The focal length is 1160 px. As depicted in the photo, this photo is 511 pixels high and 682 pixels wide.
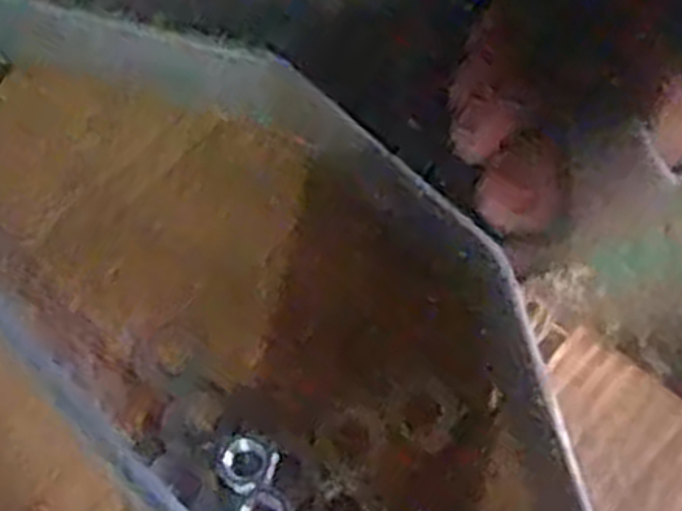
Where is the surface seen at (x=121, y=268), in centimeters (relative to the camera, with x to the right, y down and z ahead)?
(-7.9, 0.5, 41.4)

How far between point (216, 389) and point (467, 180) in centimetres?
11.8

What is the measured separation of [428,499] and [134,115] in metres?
0.181

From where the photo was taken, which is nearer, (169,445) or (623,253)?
(169,445)

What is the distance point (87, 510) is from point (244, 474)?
5.3cm

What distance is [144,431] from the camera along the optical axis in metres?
0.384

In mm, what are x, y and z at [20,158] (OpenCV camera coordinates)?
(-120, -36, 430)

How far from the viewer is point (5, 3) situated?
421 mm

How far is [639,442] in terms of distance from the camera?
39.2cm

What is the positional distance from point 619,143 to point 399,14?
117mm

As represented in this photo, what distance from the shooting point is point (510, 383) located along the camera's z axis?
40.1cm

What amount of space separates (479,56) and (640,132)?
7.0 centimetres

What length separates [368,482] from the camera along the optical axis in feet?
1.259

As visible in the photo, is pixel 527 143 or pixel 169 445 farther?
pixel 527 143

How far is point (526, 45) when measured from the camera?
0.439m

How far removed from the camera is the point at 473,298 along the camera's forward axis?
0.414 meters

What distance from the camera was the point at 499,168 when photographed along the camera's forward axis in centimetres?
42.1

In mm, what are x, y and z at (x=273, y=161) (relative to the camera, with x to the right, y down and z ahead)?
(-26, -35, 433)

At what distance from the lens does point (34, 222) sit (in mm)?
418

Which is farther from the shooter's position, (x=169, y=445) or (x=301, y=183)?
(x=301, y=183)
